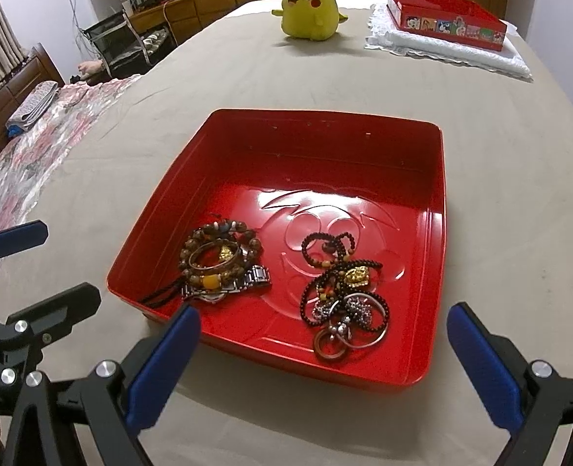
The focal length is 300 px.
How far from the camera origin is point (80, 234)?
346 millimetres

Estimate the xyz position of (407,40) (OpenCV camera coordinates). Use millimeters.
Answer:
(217, -363, 446)

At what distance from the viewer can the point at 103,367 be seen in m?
0.07

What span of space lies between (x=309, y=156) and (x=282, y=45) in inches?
15.26

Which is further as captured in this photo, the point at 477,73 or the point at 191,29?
the point at 191,29

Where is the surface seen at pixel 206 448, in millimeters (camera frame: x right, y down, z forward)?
(-70, 171, 189)

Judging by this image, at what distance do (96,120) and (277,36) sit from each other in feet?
3.96

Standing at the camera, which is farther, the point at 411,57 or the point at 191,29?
the point at 191,29

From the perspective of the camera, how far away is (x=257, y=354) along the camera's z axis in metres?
0.18

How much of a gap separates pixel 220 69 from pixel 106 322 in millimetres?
496

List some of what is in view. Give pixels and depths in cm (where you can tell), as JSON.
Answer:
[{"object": "bed", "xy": [544, 148], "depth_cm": 28.9}, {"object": "tangled necklaces", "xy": [346, 295]}]

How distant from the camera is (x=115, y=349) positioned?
249mm

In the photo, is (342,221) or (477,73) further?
(477,73)

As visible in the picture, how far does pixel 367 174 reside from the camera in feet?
0.99

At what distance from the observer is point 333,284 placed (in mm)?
247

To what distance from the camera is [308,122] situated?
0.29 m

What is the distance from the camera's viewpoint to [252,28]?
0.66 metres

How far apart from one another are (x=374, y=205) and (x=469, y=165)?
13.3cm
